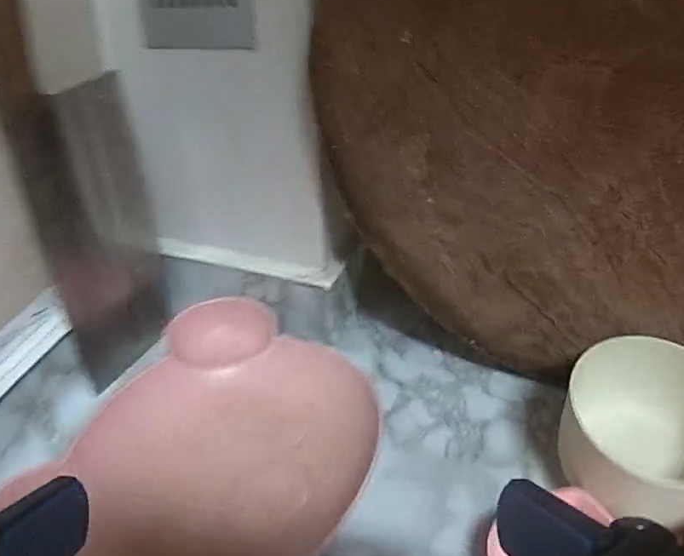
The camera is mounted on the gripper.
Does the round wooden board at (641, 70) appear deeper in the image than the pink bear-shaped plate at (224, 478)? True or false?
False

distance camera the surface at (451, 281)
Use inches.
Looks like 14.8 in.

What depth would a depth sensor at the camera report for the cream bowl at (650, 428), in inches?
The camera is 14.4 in from the cream bowl at (650, 428).

Distance between the round wooden board at (641, 70) and the cream bowl at (650, 428) please
Use inches.
Best guess: 8.8 in.

The surface at (71, 275) is less than 6 in from camera, true? True or false?
False

Would the surface at (229, 518) be farther from the viewpoint than the surface at (95, 244)? True or false?
False

